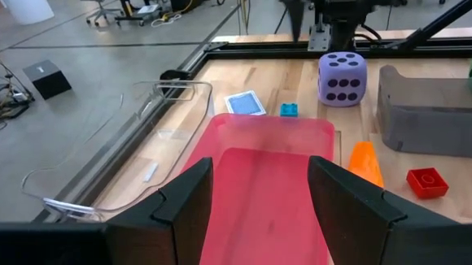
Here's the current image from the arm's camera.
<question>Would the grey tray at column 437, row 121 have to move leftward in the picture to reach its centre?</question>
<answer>yes</answer>
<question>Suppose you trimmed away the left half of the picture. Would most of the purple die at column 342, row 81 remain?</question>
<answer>yes</answer>
